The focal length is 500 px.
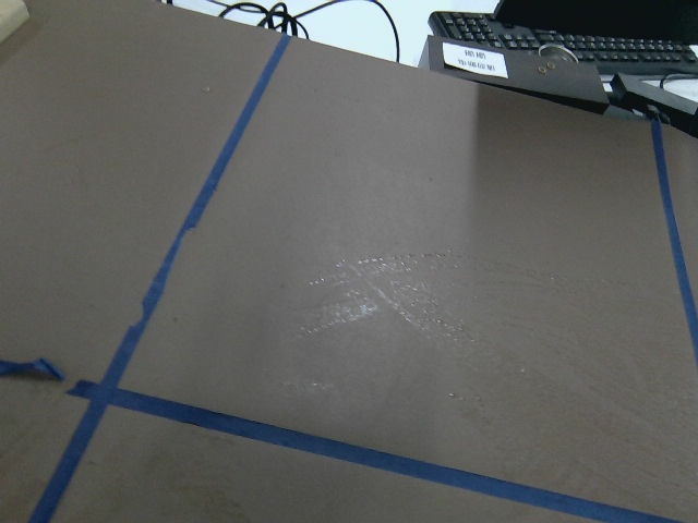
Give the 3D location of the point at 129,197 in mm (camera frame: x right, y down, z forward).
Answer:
(-167, -47, 381)

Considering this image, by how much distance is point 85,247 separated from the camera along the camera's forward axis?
351mm

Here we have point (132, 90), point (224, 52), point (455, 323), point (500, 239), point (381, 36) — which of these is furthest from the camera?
point (381, 36)

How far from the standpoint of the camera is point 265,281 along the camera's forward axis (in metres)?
0.36

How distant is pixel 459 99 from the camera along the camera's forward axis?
20.20 inches

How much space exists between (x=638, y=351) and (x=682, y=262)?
115 millimetres

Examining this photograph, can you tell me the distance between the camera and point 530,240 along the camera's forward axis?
42.2 centimetres

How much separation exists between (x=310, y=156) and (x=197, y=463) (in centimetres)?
25.9

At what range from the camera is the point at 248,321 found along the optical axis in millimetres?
340

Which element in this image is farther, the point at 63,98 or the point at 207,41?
the point at 207,41

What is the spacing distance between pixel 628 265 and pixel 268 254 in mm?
299

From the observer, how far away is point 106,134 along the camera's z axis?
0.41m

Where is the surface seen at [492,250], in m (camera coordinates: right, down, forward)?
(0.115, -0.008, 0.409)

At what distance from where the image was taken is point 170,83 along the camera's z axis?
1.506 feet

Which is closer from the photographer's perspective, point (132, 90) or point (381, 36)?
point (132, 90)

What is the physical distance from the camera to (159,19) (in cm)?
50.8

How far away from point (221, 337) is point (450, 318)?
16.2cm

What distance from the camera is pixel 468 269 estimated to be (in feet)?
1.29

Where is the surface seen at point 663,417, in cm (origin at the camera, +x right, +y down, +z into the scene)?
(21.8, 11.0, 34.9)

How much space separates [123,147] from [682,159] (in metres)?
0.53

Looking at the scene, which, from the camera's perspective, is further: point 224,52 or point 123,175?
point 224,52

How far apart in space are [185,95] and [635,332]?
42.4 centimetres

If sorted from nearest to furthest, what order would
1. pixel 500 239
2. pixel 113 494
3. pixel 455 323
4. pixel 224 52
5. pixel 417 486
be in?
pixel 113 494
pixel 417 486
pixel 455 323
pixel 500 239
pixel 224 52
